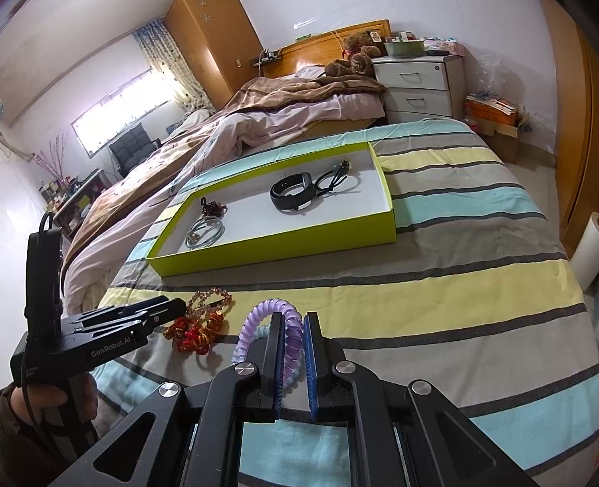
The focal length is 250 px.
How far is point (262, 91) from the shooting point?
1700 millimetres

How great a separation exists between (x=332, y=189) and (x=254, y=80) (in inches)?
90.81

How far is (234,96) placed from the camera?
196.1cm

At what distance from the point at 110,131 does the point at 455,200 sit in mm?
3235

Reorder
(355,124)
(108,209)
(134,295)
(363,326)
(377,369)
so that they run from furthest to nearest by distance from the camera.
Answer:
1. (355,124)
2. (108,209)
3. (134,295)
4. (363,326)
5. (377,369)

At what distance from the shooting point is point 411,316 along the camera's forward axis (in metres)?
0.15

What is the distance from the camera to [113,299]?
27.7 cm

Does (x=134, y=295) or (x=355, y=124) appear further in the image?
(x=355, y=124)

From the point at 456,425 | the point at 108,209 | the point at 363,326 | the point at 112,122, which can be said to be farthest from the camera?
the point at 112,122

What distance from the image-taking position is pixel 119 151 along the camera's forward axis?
79.86 inches

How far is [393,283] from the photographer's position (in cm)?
17.2

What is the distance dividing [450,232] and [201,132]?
1795mm

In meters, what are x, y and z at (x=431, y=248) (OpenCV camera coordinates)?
(0.107, 0.003, 0.180)

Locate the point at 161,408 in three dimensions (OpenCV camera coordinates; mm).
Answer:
(-38, 45, 48)

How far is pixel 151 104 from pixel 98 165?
944 millimetres

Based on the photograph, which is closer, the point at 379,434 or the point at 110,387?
the point at 379,434

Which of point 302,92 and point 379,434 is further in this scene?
point 302,92

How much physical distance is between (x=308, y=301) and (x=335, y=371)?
11.6 cm

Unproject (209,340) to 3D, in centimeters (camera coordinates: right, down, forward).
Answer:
(-7.5, 8.1, 18.4)

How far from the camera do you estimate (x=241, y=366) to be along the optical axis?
7.3 centimetres

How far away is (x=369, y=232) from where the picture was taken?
19.2 centimetres

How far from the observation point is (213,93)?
89.62 inches

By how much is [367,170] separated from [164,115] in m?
3.01
